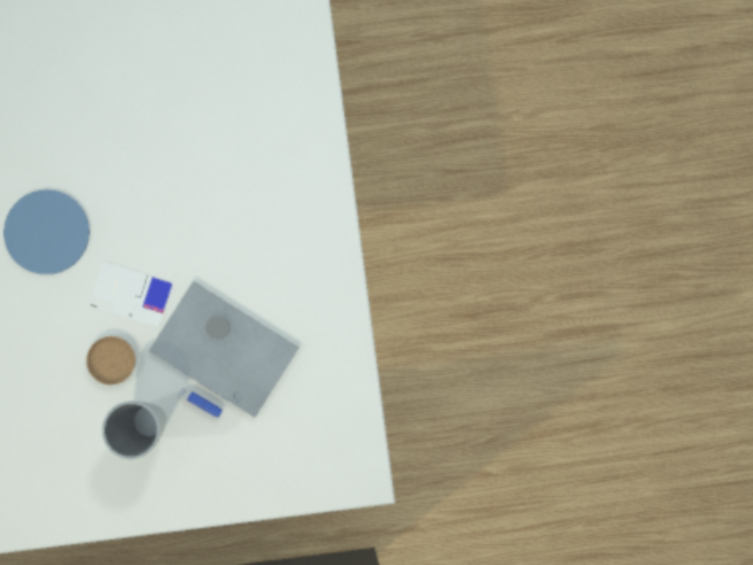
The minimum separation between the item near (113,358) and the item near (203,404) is 5.9 cm.
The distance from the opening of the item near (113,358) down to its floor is 0.8 cm.
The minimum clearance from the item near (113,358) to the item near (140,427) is 3.2 cm.
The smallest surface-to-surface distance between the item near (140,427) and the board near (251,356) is 4.7 cm.
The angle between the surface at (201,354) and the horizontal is 0 deg.
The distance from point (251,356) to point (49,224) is 28.4 cm.
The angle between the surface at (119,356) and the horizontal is 0 deg.
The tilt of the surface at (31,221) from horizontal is 0 deg.
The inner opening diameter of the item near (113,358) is 5.4 cm.
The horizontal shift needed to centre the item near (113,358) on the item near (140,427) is 8.2 cm.
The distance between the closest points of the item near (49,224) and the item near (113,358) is 9.2 cm.
